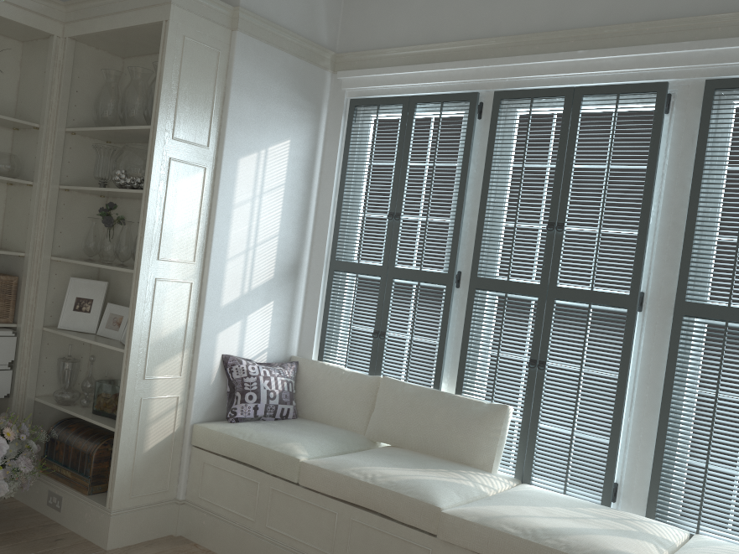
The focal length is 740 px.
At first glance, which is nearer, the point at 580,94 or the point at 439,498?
the point at 439,498

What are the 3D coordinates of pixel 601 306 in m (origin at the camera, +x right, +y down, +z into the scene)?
(1.10, 0.14, 3.56)

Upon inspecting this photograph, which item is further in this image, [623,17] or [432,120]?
[432,120]

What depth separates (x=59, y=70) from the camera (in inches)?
166

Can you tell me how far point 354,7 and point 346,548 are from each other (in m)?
3.08

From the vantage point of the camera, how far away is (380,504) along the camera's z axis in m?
3.20

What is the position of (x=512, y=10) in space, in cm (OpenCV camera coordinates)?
(74, -137, 386)

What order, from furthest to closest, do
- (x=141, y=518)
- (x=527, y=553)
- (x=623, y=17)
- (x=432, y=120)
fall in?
(x=432, y=120), (x=141, y=518), (x=623, y=17), (x=527, y=553)

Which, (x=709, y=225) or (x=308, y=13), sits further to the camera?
(x=308, y=13)

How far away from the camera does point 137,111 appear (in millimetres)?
4056

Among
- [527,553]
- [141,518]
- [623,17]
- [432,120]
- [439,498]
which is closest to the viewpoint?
[527,553]

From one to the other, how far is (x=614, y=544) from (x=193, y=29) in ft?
9.94

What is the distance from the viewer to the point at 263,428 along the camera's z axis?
3.89 m

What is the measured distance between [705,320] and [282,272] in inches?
89.8

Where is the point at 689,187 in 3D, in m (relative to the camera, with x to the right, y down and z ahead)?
(1.41, -0.40, 3.31)

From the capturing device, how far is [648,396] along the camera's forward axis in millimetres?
3348

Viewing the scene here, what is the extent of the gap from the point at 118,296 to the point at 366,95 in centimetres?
188

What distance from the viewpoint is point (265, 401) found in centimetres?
407

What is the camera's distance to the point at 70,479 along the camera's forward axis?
3.90 m

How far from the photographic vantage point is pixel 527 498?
323 cm

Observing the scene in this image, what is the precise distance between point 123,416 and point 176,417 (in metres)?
0.33

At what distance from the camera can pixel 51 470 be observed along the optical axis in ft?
13.2

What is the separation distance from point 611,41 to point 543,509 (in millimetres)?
2158
